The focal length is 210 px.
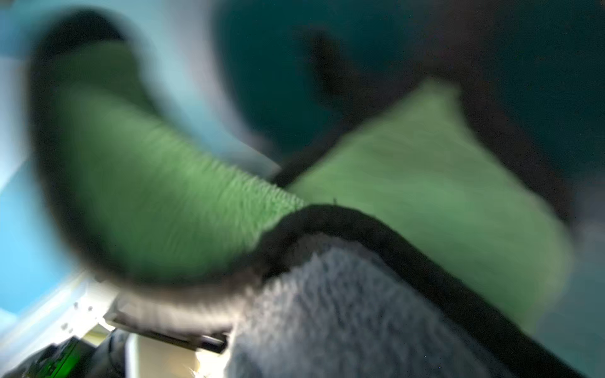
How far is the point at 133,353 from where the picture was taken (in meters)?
0.143

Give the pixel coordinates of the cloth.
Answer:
(343,311)

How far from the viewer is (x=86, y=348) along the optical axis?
161 mm
